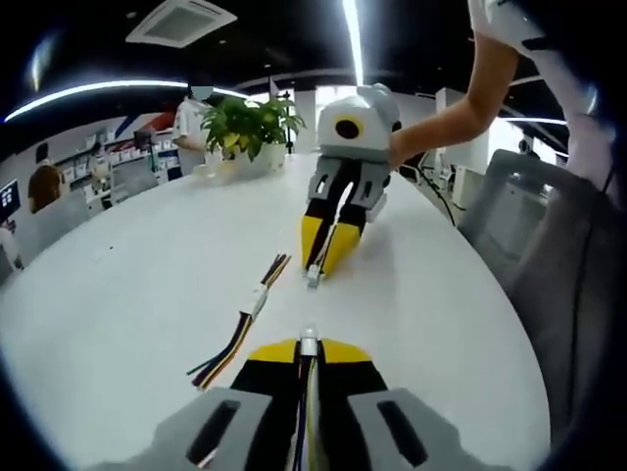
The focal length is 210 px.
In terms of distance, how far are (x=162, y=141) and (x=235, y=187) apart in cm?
579.2

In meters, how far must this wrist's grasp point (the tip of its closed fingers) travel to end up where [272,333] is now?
0.029

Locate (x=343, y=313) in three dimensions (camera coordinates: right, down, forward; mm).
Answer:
(24, 53, 151)

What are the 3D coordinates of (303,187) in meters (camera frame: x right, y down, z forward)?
(-0.022, -0.144, 0.519)

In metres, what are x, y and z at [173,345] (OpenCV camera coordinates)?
(-0.102, 0.075, 0.114)

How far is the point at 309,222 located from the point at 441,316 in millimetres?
146

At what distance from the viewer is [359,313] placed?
15.1cm

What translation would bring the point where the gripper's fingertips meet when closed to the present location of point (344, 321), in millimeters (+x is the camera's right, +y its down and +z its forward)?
(27, 7, 20)

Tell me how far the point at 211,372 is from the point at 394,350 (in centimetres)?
12.0

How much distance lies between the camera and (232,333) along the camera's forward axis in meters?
0.132

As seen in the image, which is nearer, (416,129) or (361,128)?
(361,128)

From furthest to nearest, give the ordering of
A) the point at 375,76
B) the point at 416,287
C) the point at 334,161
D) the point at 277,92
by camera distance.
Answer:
the point at 375,76
the point at 277,92
the point at 334,161
the point at 416,287

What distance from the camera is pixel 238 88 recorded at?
4.674 meters

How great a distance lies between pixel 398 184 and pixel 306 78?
6.045 meters

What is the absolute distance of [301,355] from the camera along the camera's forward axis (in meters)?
0.110

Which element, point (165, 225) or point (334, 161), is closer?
point (334, 161)

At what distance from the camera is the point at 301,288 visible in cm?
17.8

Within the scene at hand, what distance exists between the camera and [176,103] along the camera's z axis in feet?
13.157

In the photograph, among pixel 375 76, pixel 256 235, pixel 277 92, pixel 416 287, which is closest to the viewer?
pixel 416 287

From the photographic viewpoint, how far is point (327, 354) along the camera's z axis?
3.52 inches

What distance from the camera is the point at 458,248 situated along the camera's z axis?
9.22 inches

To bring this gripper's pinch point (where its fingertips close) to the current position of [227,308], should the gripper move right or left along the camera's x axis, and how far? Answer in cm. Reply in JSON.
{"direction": "left", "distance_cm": 6.6}

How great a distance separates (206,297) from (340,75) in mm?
6048

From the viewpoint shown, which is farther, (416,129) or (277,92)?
(277,92)

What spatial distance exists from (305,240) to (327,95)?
6279mm

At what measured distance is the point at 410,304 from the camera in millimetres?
154

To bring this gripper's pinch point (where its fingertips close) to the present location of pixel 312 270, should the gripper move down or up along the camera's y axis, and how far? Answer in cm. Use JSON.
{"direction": "up", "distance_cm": 2.7}
